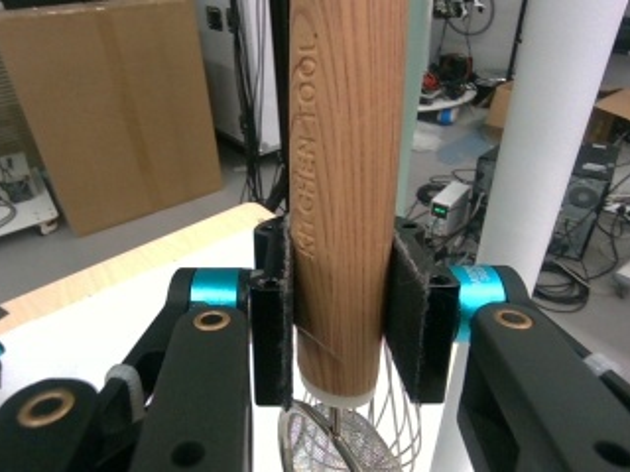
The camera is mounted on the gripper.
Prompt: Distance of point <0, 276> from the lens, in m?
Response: 1.609 meters.

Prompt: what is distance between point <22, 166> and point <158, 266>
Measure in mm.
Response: 1892 millimeters.

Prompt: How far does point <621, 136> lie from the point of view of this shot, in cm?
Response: 234.9 centimeters.

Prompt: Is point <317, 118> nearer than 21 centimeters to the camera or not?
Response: Yes.

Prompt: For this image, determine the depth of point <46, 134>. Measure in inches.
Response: 63.1 inches.

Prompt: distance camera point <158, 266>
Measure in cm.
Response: 63.1 centimeters.

